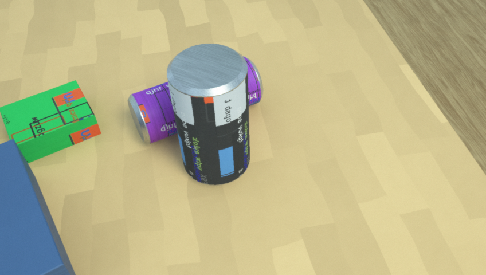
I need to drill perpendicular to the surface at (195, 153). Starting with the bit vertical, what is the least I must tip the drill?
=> Approx. 90 degrees.
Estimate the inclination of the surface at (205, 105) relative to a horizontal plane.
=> Approx. 90 degrees.
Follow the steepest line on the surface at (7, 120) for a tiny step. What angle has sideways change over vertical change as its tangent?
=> Approx. 90 degrees.
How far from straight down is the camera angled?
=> Approx. 42 degrees.
